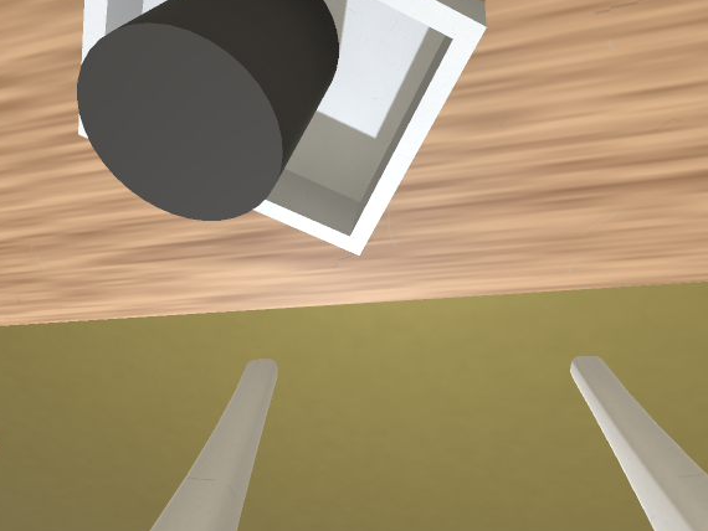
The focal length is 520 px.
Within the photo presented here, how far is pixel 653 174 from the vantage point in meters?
0.182

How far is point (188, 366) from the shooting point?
1.539 m

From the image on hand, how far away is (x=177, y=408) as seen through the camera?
66.78 inches

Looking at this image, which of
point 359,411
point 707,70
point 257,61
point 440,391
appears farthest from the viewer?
point 359,411

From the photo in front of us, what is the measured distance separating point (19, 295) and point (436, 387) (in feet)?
4.065

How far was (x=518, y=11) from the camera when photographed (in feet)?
0.516

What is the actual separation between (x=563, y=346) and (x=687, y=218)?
1.133 metres

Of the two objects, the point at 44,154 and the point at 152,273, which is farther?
the point at 152,273

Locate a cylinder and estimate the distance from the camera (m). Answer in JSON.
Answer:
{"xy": [210, 91], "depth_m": 0.114}

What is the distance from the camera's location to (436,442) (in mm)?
1578

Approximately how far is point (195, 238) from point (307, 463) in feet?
5.558

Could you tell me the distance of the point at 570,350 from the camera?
124.1 centimetres

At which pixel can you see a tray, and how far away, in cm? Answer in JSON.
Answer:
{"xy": [355, 93], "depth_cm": 17.9}

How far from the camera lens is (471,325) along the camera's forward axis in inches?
48.97

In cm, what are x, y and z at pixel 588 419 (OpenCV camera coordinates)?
(63.5, 42.0, 139.4)

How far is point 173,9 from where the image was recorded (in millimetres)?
115

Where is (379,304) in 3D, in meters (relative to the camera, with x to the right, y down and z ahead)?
(0.062, 0.094, 1.251)

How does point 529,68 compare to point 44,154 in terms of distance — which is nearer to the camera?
point 529,68

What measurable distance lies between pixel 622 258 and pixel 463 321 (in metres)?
1.055
